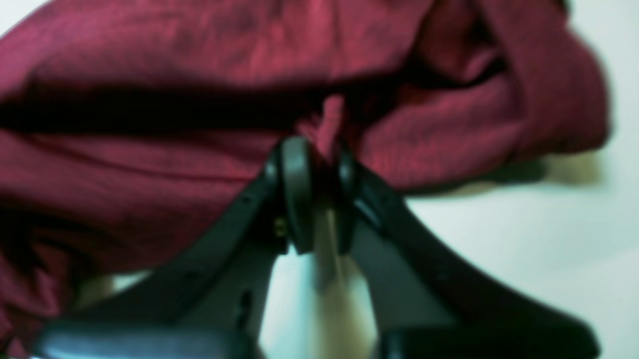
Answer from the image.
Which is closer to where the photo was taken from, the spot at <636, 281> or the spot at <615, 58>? the spot at <636, 281>
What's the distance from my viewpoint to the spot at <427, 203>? 12.2 centimetres from the camera.
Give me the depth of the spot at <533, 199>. Roughly 11.8 centimetres.
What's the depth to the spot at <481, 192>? Around 12.1 centimetres.
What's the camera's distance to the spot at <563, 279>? Roughly 10.8 centimetres.
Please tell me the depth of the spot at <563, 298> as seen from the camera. About 10.7 centimetres from the camera.
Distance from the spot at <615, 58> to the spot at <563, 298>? Around 12.0 centimetres.
